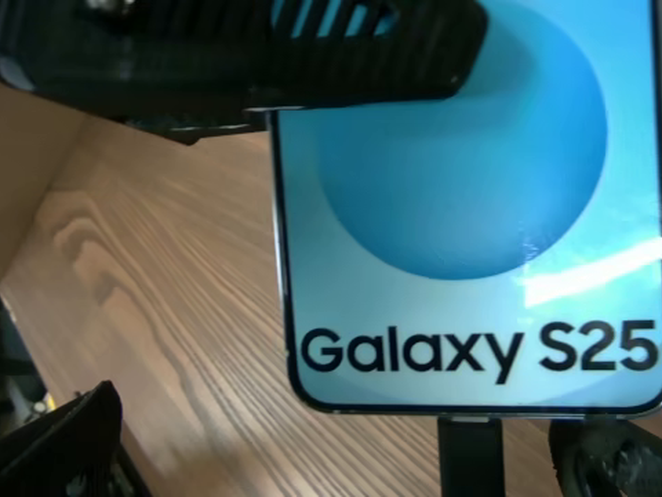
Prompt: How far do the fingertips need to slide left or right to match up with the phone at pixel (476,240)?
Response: 1.0 in to the right.

